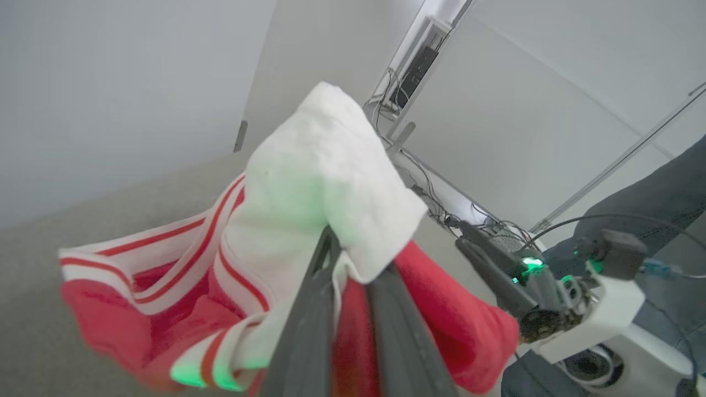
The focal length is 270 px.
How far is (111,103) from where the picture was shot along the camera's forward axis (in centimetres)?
28.8

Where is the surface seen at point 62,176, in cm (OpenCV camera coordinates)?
(-32.2, -1.7, 28.8)

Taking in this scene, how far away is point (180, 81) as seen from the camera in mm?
338

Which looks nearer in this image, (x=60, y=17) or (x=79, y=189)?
(x=60, y=17)

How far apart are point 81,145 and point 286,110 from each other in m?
0.354

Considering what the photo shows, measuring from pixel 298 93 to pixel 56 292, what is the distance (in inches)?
19.28

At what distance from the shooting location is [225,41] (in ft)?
1.169

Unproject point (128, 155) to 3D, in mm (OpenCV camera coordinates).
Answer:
(-286, -46, 340)

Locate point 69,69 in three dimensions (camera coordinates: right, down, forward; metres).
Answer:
(-0.262, -0.113, 0.238)

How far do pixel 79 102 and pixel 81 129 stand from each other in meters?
0.032

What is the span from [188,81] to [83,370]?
31.9 cm

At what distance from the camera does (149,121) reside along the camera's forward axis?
0.338 meters

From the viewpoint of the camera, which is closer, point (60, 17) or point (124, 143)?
point (60, 17)

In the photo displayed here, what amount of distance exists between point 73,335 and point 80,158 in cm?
20.7

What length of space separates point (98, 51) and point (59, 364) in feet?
0.877

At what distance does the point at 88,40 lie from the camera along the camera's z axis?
23.6 centimetres

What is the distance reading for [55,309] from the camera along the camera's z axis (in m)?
0.190

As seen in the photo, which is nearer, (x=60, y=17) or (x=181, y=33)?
(x=60, y=17)

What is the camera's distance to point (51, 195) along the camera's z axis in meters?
0.289

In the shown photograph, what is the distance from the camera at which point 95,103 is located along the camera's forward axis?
0.903 ft

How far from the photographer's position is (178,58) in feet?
1.043
